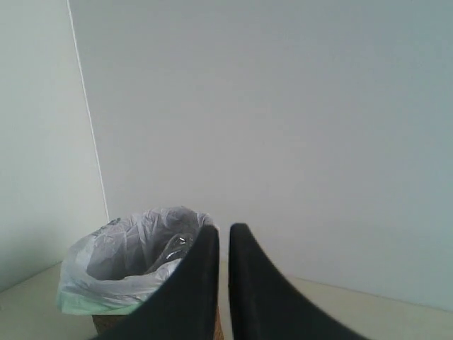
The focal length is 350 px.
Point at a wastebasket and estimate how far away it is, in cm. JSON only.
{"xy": [107, 283], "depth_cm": 48.7}
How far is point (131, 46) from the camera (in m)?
0.98
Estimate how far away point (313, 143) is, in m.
0.76
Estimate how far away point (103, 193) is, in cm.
123.6
